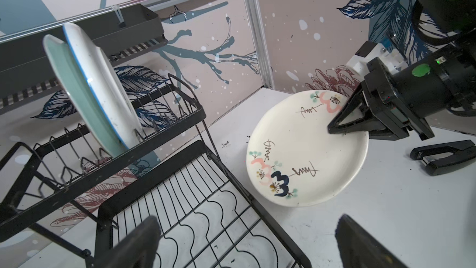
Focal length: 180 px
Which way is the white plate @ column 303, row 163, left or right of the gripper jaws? right
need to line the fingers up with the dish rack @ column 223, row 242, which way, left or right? left
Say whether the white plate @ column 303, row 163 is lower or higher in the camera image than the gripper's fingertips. higher
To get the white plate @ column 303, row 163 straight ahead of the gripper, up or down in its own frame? down
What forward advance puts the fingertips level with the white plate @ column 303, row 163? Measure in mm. approx. 163 mm
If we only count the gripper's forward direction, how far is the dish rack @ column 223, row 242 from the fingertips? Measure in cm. approx. 15.3 cm
